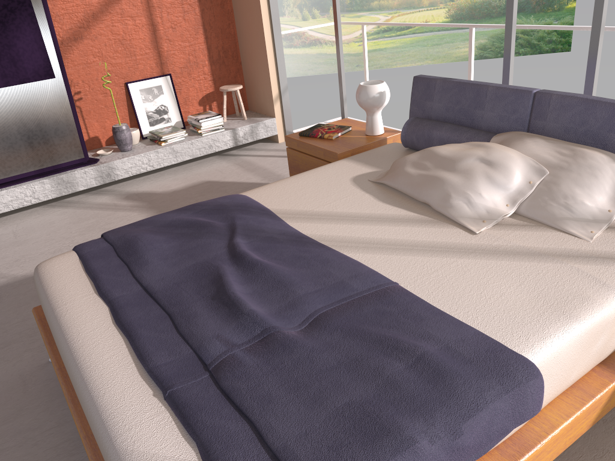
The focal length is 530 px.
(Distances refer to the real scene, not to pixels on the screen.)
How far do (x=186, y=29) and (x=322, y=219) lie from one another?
365cm

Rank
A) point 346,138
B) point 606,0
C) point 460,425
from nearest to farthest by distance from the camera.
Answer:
1. point 460,425
2. point 606,0
3. point 346,138

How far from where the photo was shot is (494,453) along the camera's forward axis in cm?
154

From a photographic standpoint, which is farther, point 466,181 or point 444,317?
point 466,181

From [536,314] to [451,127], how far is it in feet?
4.93

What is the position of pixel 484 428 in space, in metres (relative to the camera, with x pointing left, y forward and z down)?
(-0.45, 1.36, 0.51)

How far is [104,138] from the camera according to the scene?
204 inches

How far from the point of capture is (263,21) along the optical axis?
5.09 metres

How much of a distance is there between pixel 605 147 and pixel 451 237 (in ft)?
2.84

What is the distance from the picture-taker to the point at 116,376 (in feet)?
5.33

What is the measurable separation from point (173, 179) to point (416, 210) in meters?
3.06

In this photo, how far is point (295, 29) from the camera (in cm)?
531

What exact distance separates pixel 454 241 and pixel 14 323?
245cm

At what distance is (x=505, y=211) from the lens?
226 cm

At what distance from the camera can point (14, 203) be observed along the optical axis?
14.3 feet

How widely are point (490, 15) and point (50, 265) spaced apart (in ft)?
70.1

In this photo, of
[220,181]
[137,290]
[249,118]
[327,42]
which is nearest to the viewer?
[137,290]

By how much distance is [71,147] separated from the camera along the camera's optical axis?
4.57 m

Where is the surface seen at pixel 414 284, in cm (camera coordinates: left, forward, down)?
(-38, 190, 19)

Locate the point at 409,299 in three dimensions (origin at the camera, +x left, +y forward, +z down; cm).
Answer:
(-35, 180, 23)

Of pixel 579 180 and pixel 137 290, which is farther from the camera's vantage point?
pixel 579 180

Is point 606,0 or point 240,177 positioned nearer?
point 606,0

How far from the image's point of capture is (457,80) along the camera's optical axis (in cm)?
301
